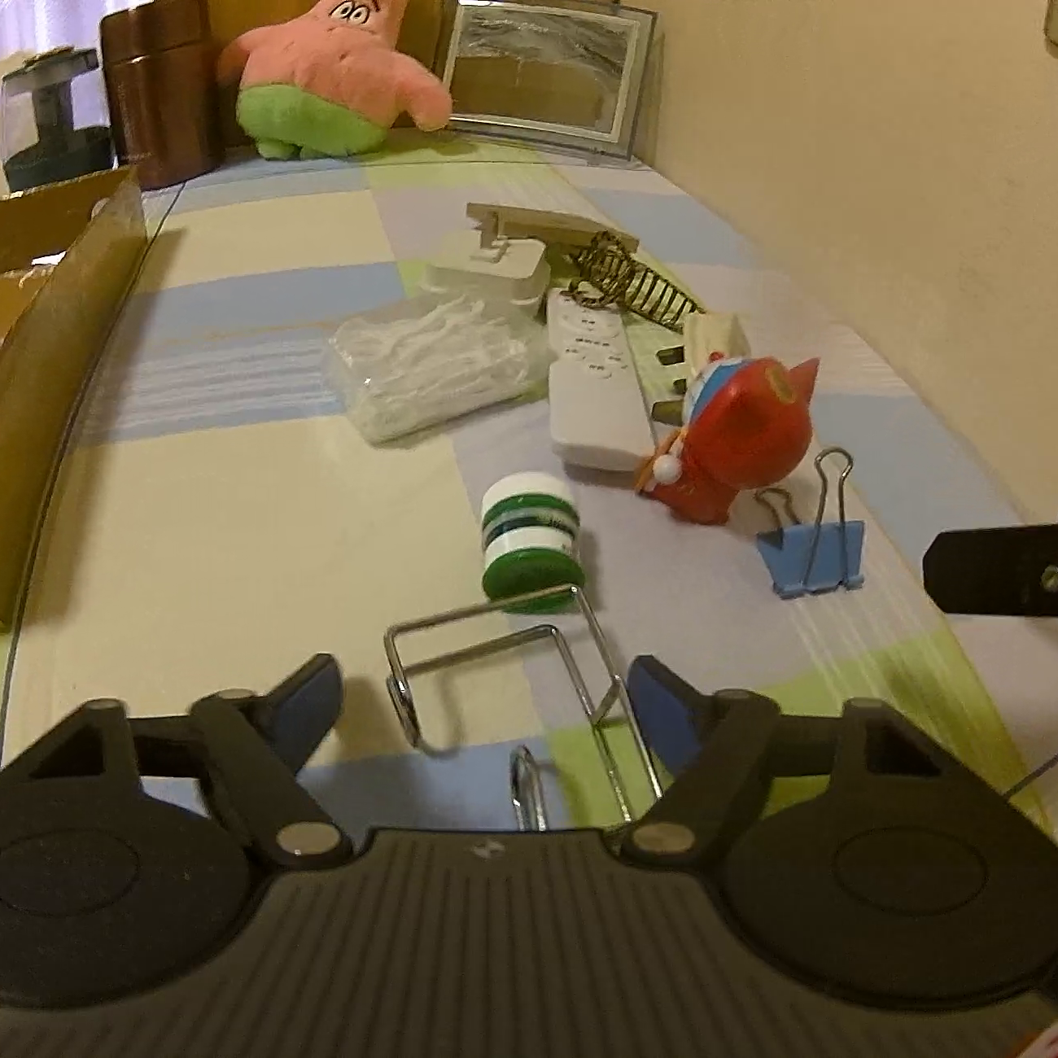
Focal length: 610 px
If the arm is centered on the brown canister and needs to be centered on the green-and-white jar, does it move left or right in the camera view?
right
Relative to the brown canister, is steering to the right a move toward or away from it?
away from
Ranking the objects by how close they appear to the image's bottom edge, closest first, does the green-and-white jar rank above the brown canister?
yes
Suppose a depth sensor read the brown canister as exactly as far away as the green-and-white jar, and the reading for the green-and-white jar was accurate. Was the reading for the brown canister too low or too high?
too low
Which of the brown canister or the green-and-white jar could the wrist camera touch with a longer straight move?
the brown canister
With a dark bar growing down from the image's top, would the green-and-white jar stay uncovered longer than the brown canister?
yes
